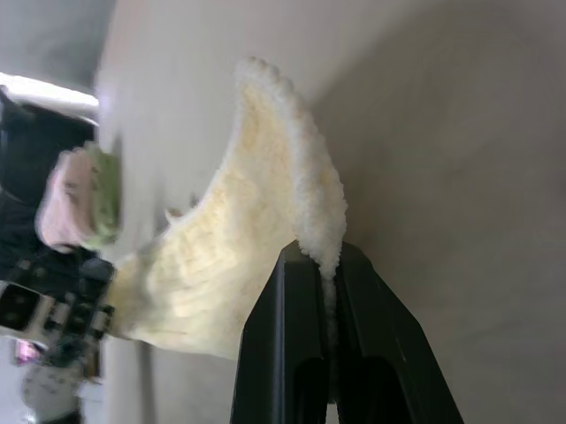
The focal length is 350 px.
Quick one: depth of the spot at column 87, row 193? about 56.6 cm
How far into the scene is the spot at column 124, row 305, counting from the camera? about 35.4 cm
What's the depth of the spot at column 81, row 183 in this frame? about 56.0 cm
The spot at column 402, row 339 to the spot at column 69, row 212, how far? about 59.9 cm
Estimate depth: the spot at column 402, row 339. about 6.2 cm
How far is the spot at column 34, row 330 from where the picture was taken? about 32.6 cm
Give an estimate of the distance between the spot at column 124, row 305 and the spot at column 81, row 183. about 29.9 cm
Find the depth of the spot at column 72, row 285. about 34.8 cm
